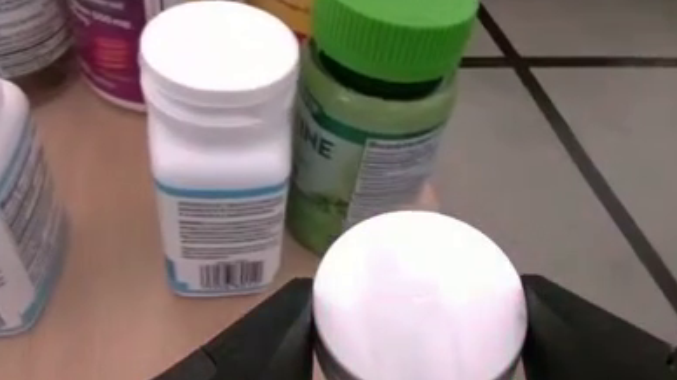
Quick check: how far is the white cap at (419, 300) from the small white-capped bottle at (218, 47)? 8 centimeters.
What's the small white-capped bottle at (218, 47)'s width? 3 centimeters.
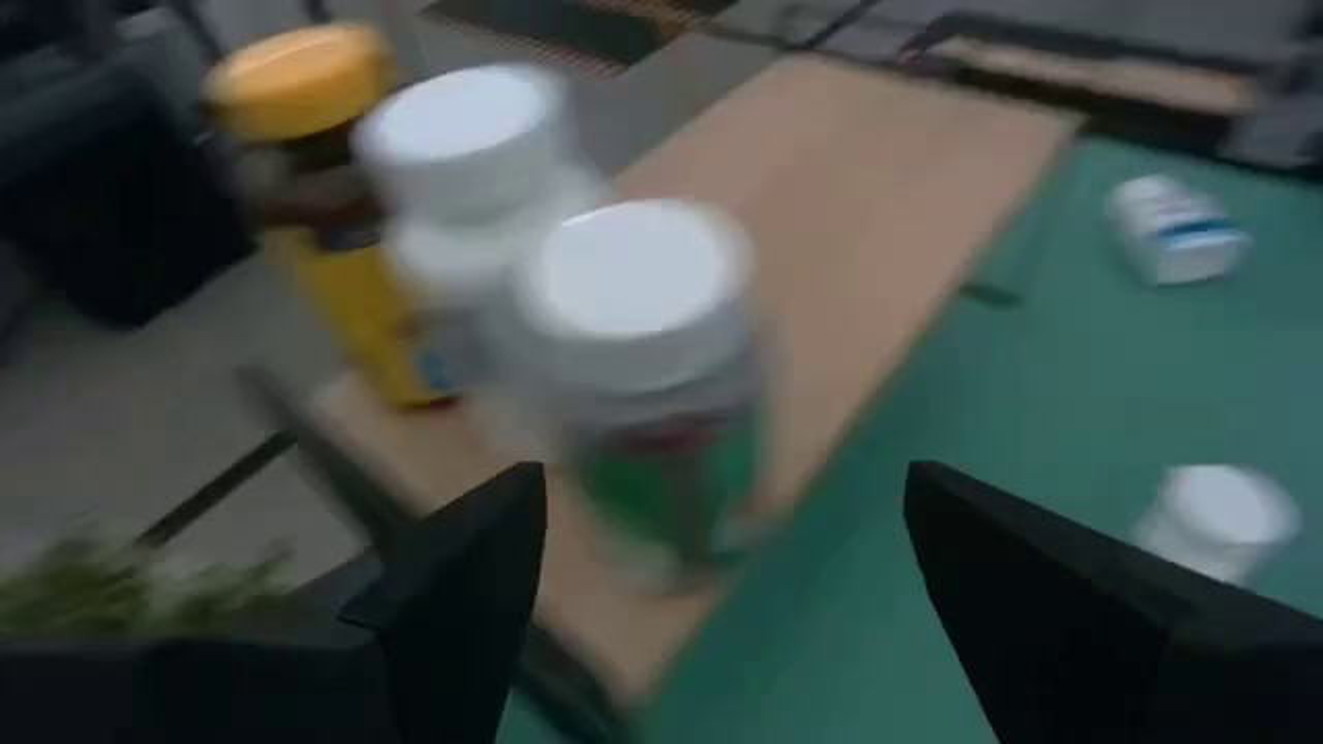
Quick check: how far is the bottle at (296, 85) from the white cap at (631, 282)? 12 centimeters.
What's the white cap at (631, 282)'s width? 5 centimeters.
